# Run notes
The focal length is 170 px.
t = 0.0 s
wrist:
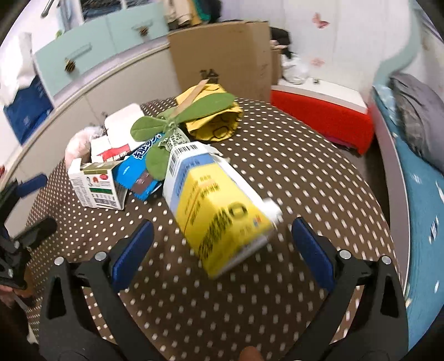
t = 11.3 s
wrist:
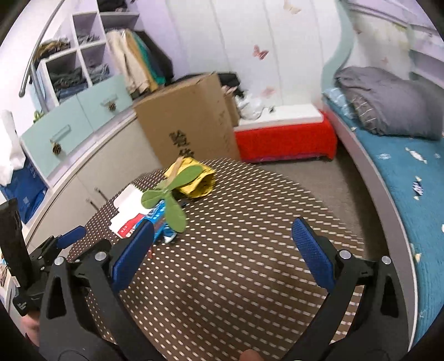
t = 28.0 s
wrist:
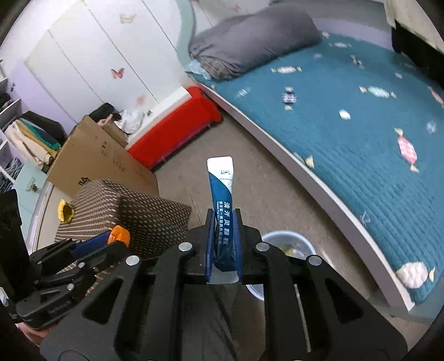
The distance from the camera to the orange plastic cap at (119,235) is 0.137 m.
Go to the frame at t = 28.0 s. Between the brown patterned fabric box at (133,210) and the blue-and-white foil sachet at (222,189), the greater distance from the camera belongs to the brown patterned fabric box.
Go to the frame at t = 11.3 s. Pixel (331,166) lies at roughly 1.188 m from the camera.
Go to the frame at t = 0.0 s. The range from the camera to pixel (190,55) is 0.701 m.
